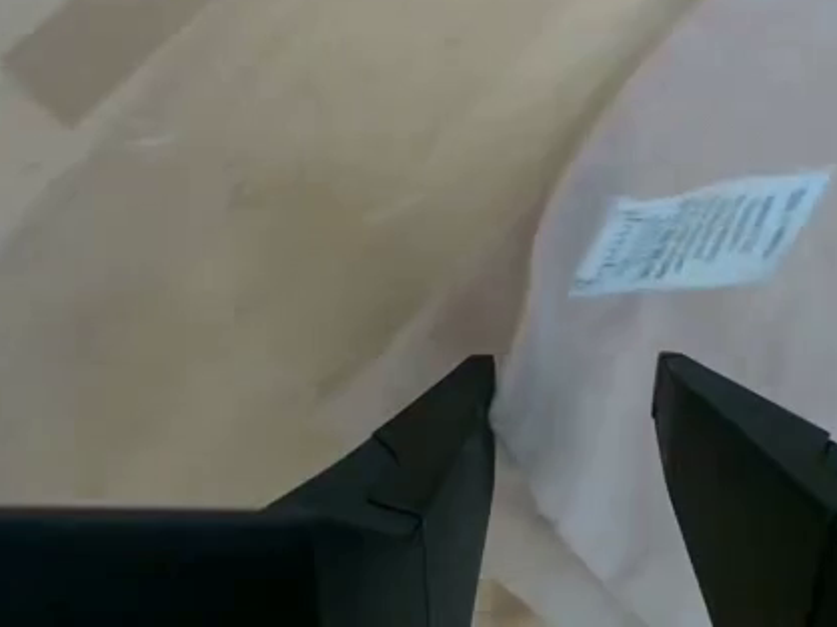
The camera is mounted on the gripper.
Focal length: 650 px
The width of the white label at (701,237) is 2.1 centimeters.
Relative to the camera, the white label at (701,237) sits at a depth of 13.9 centimeters.
